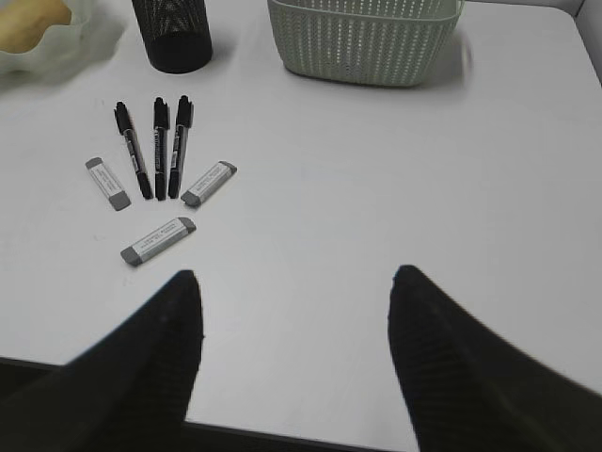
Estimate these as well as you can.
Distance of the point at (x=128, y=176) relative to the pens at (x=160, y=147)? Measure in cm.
4.1 cm or so.
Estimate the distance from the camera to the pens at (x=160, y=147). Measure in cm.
I'd say 44.4 cm.
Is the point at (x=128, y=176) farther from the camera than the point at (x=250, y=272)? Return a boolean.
True
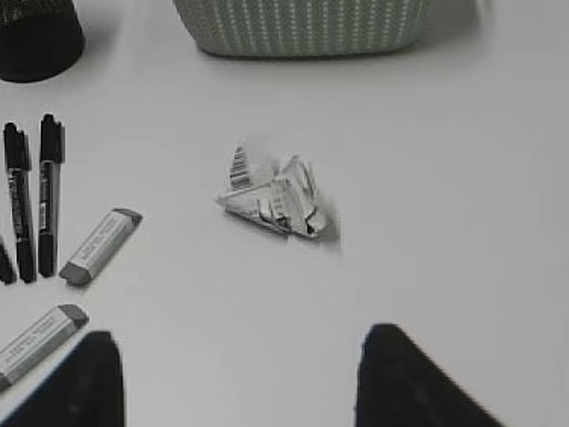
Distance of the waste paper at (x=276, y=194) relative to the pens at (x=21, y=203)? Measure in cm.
15.7 cm or so.
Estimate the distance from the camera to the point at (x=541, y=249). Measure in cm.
I'd say 40.7 cm.
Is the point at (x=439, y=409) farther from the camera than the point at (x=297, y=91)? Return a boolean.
False
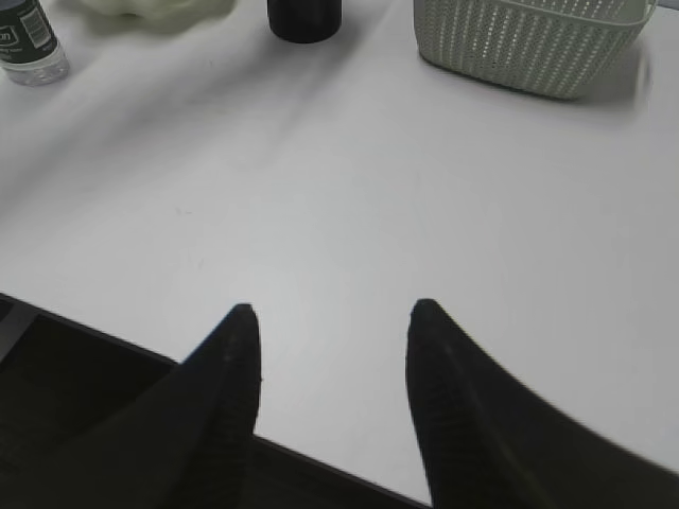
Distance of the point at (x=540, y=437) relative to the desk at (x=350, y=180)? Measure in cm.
35.8 cm or so.
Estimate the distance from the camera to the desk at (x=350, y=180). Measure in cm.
I'd say 42.0 cm.
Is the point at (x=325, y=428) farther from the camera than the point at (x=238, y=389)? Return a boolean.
True
